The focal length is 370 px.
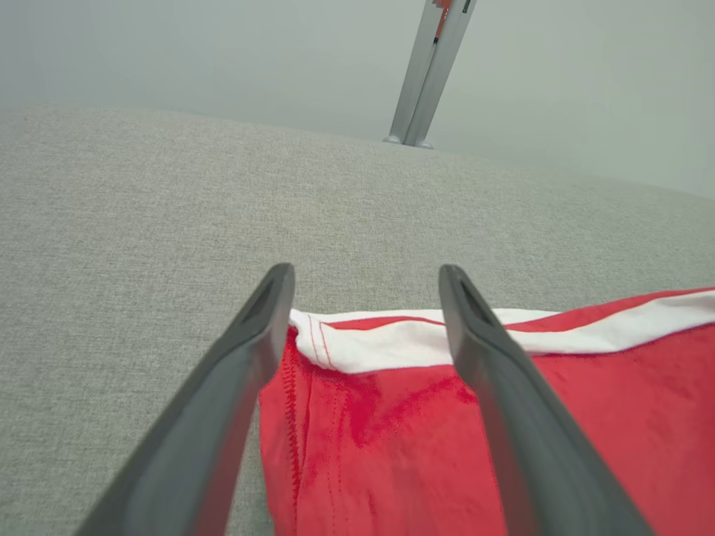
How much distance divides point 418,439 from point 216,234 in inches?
6.81

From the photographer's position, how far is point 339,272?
0.775 ft

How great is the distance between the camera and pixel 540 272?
27.7 centimetres

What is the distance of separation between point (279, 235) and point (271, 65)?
1.549 ft

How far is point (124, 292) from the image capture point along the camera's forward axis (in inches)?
7.72

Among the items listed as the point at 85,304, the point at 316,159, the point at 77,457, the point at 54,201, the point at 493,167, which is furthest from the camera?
the point at 493,167

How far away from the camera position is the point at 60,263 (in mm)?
200

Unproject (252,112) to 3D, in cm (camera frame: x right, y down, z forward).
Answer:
(-18.8, -28.2, 64.0)

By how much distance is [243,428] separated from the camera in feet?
0.233

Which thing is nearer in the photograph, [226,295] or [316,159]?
[226,295]

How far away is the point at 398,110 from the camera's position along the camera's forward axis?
0.666 metres

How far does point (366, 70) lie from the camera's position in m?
0.608

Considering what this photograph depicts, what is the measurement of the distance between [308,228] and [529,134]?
2.124ft

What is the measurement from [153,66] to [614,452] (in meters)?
0.740

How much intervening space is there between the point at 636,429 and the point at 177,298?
25.0 centimetres

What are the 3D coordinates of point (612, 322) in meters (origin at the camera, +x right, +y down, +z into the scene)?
(0.147, 0.031, 0.207)

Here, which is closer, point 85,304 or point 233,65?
point 85,304

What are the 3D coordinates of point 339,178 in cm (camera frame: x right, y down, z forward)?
(-1.6, -7.9, 31.4)

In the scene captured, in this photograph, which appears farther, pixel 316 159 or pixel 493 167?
pixel 493 167

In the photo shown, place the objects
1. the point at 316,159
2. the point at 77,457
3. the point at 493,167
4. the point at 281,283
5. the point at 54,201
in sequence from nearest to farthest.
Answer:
the point at 281,283, the point at 77,457, the point at 54,201, the point at 316,159, the point at 493,167

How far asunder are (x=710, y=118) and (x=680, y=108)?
0.304ft

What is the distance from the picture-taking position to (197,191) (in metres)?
0.264

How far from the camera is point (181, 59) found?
56.9 cm
